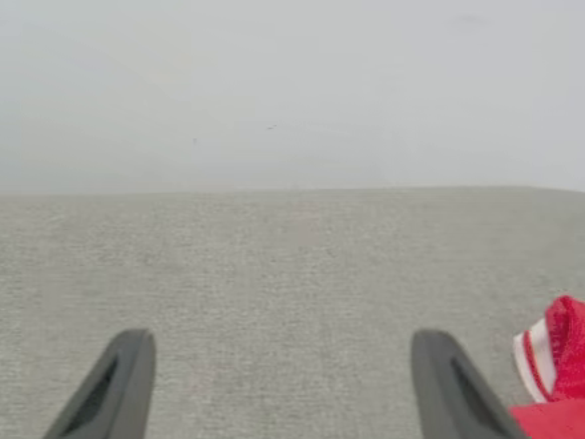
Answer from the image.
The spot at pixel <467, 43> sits fifty-seven centimetres from the camera.
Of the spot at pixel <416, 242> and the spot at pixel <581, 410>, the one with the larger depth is the spot at pixel <416, 242>.
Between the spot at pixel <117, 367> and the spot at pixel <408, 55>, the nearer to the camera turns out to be the spot at pixel <117, 367>.
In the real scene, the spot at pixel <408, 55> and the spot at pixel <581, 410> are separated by forty centimetres, point to point.
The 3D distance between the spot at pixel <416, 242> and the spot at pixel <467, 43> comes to twenty-six centimetres.
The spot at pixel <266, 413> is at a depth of twenty-six centimetres.
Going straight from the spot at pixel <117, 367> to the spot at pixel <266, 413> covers eighteen centimetres.
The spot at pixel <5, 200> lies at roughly forty-three centimetres from the camera.
